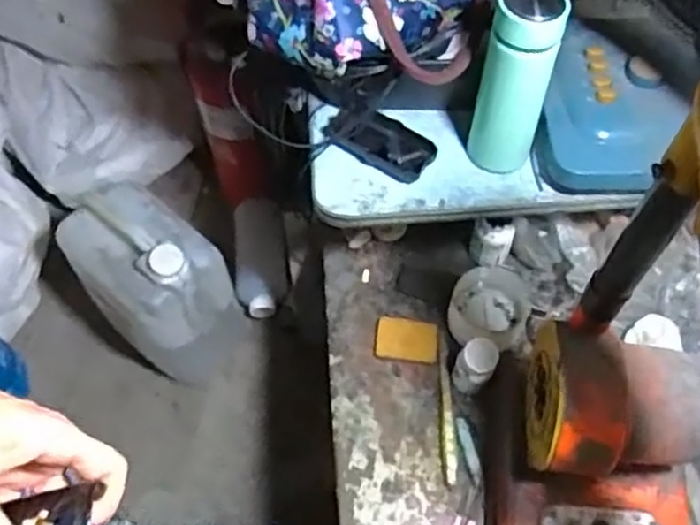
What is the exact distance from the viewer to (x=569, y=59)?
2.350 feet

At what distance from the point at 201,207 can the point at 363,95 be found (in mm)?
756

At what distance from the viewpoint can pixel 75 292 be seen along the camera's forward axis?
1.294 m

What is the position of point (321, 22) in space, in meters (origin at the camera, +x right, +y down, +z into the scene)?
(-0.024, -0.210, 0.600)

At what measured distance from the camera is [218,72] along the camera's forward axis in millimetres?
1071

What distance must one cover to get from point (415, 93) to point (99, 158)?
72.8 cm

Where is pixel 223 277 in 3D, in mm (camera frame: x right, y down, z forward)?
(-187, 22, 1066)

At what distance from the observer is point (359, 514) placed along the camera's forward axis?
739 mm

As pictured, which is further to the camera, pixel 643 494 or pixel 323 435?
pixel 323 435

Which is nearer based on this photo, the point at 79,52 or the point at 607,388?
the point at 607,388

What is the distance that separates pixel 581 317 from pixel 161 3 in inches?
38.78

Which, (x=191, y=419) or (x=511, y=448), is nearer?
(x=511, y=448)

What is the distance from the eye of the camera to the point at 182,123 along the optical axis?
1.324 m

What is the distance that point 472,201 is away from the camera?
0.708 m

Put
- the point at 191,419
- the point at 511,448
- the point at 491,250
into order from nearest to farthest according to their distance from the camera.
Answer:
1. the point at 511,448
2. the point at 491,250
3. the point at 191,419

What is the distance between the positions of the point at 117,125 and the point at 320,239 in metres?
0.562

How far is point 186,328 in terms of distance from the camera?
1.050m

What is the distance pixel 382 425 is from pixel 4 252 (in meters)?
0.716

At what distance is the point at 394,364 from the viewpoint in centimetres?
81.7

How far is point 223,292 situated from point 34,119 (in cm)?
54.3

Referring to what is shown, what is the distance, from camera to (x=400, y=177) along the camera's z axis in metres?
0.704

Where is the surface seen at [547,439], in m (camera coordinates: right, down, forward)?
(0.170, 0.151, 0.589)

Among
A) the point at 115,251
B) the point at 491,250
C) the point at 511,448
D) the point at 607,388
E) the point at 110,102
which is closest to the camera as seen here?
the point at 607,388
